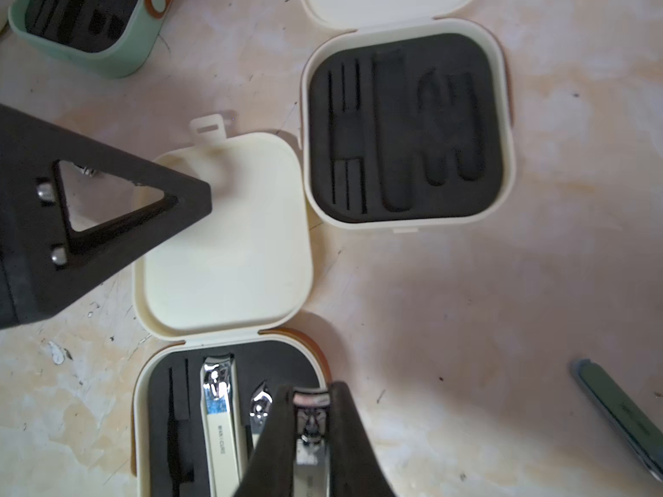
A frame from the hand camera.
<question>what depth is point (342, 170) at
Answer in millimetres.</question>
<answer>166 millimetres, roughly.</answer>
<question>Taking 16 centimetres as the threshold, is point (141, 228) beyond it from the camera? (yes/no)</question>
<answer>No</answer>
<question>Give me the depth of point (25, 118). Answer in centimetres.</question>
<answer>Maybe 8.8 centimetres.</answer>
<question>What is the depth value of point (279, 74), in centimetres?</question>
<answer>Estimated at 19.1 centimetres.</answer>
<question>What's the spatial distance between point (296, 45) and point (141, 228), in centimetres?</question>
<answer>Somewhere around 15.1 centimetres.</answer>
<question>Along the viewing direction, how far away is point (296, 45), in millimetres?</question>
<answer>The camera is 193 millimetres from point (296, 45).</answer>
